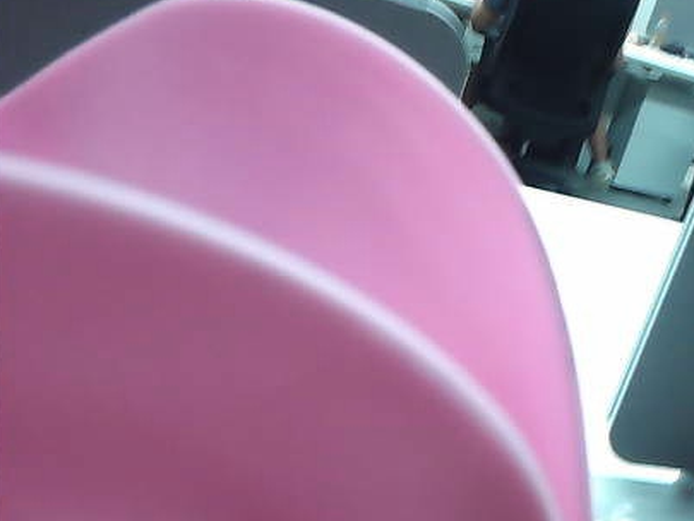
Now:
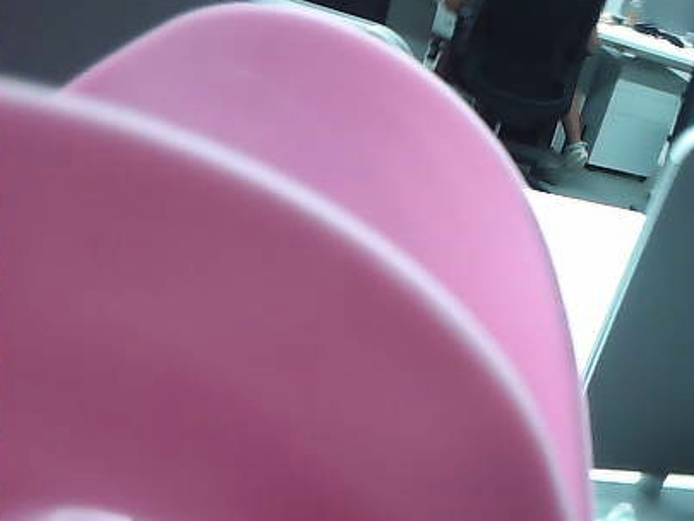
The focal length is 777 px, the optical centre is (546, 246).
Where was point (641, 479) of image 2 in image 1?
[680, 478]
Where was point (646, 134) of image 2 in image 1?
[672, 155]
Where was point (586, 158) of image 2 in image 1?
[611, 179]
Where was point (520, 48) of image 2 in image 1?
[546, 68]
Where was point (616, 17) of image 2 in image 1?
[642, 38]
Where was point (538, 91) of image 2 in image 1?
[564, 110]
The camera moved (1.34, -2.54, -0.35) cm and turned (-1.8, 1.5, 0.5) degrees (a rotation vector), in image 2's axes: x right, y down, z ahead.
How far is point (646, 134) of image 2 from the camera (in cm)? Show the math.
Match in image 1: (672, 155)
Lens distortion: small
With the camera's turn undone = (672, 155) rotated by (1.8, -1.5, -0.5) degrees = (651, 130)
Disparity in x = 651 - 646 = 5 px, too small to triangulate
Estimated depth ≈ 401.9 cm
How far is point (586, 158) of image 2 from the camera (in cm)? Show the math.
Match in image 1: (611, 179)
Lens distortion: small
With the camera's turn undone = (611, 179) rotated by (1.8, -1.5, -0.5) degrees = (590, 154)
Disparity in x = 590 - 586 = 4 px, too small to triangulate
Estimated depth ≈ 384.4 cm
